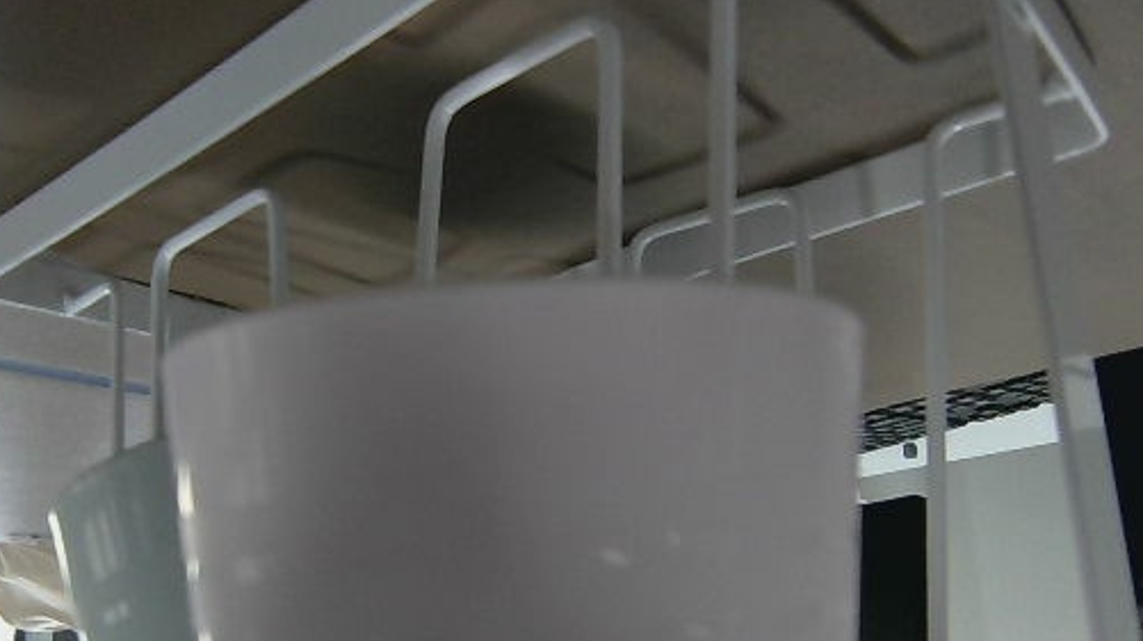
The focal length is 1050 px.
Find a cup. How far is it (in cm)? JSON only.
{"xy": [519, 539], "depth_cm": 9.5}
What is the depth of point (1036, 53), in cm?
18.8
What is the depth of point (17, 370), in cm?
36.5
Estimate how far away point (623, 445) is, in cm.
9.5
